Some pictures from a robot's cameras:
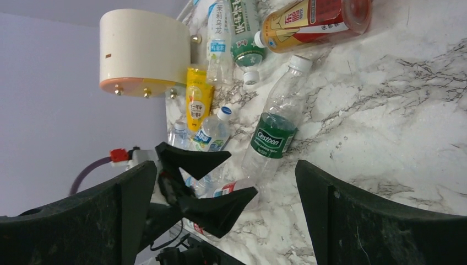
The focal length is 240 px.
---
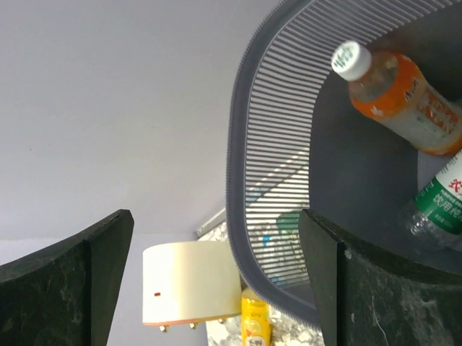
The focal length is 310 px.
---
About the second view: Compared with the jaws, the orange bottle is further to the right in the image.
